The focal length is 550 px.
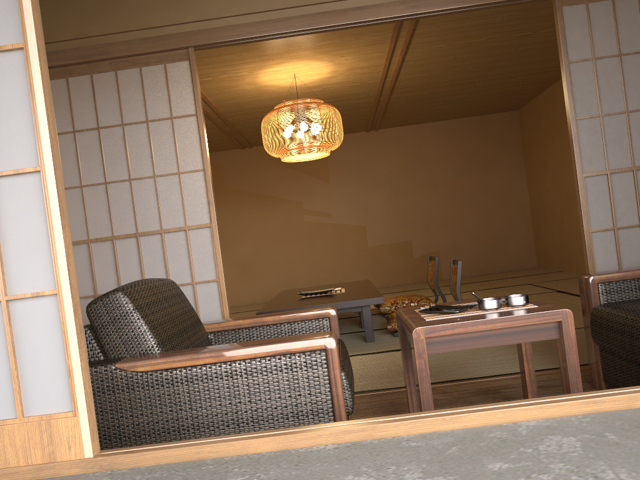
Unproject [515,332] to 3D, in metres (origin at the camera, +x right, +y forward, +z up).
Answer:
(0.66, 1.88, -0.28)

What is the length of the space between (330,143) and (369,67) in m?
0.95

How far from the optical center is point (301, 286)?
8.87 meters

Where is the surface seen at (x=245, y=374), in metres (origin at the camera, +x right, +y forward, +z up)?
(-0.24, 1.76, -0.39)

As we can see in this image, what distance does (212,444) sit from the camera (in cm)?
126

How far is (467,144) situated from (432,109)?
4.11ft

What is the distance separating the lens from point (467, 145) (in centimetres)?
876

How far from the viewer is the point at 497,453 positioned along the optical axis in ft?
3.54

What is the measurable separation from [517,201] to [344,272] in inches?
116

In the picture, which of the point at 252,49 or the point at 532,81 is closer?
the point at 252,49

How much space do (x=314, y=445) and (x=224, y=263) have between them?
781cm

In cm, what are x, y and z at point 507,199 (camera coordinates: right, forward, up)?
(295, 874, 81)

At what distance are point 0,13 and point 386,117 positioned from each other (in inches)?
227

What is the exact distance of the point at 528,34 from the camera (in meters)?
5.13

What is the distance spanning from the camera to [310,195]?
29.0 feet

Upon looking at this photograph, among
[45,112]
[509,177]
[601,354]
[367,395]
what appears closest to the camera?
[45,112]

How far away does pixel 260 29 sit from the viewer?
9.45ft

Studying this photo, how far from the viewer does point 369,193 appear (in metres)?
8.82

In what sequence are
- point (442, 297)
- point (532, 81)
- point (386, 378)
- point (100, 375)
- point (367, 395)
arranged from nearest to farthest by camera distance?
point (100, 375)
point (367, 395)
point (386, 378)
point (442, 297)
point (532, 81)

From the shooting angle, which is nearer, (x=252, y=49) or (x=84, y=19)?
(x=84, y=19)

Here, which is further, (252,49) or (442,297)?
(442,297)

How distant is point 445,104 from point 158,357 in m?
6.65

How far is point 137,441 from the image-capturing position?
178cm
